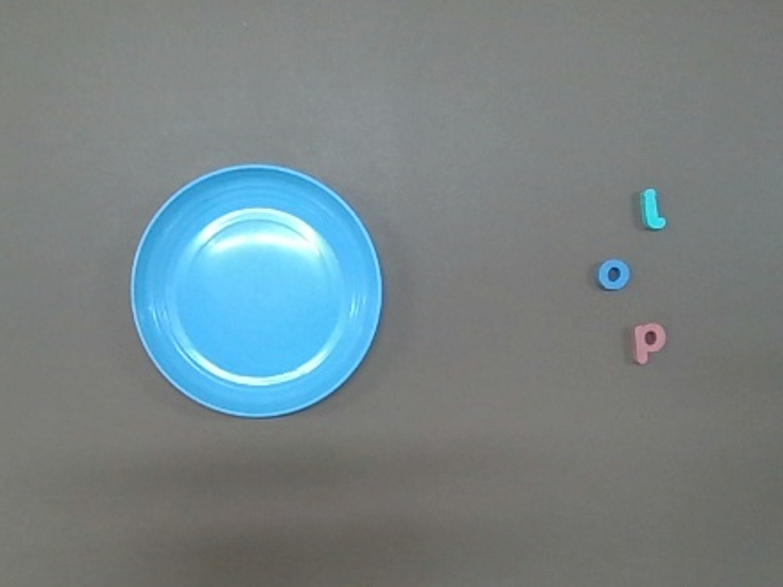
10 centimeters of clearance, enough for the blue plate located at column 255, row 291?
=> No
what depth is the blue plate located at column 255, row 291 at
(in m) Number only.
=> 0.561
